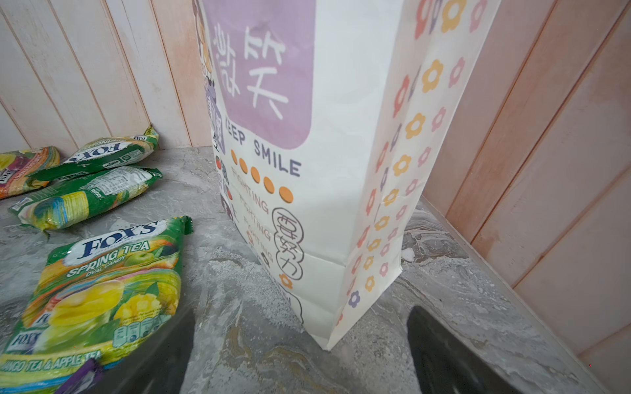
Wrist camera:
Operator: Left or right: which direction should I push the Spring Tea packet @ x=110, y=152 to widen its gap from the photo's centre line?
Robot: left
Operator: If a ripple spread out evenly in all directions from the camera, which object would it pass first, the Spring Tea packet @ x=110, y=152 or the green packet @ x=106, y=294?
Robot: the green packet
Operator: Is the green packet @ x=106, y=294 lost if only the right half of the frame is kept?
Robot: yes
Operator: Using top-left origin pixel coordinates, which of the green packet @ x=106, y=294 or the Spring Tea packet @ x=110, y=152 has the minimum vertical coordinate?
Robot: the Spring Tea packet
